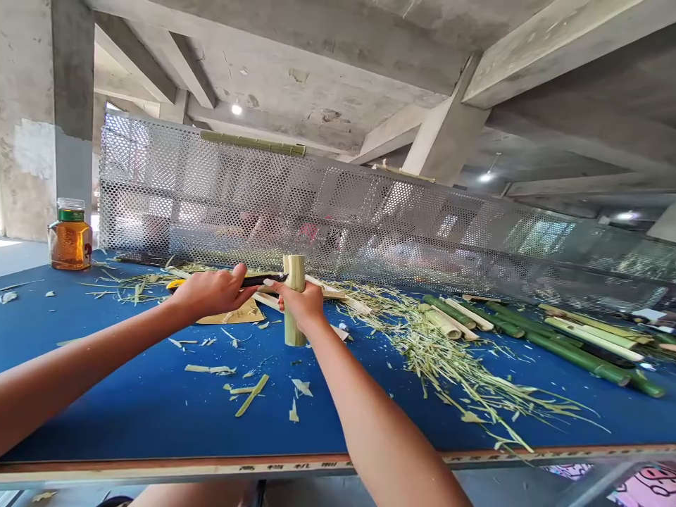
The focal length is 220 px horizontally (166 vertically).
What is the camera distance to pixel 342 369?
270 millimetres

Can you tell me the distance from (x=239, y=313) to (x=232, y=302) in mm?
156

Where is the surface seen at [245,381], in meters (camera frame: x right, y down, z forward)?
(-0.119, 0.219, 0.272)

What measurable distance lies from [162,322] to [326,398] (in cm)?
23.8

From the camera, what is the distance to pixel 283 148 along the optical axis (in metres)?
0.616

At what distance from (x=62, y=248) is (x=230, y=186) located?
0.448 meters

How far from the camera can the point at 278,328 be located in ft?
1.364

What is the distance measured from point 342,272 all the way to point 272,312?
0.513 meters

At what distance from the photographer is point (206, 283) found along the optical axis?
278 mm

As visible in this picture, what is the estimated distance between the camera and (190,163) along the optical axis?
0.568m

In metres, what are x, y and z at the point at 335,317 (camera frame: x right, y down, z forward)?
(-0.008, 0.199, 0.536)

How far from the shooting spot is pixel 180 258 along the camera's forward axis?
640mm

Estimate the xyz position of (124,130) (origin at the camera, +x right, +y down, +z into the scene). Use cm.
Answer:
(-55.5, -42.9, 49.1)

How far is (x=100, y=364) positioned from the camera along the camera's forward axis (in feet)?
0.580

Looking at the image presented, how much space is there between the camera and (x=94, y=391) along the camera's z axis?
0.199 metres

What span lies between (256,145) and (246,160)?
0.194 feet

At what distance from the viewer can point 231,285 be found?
292 mm
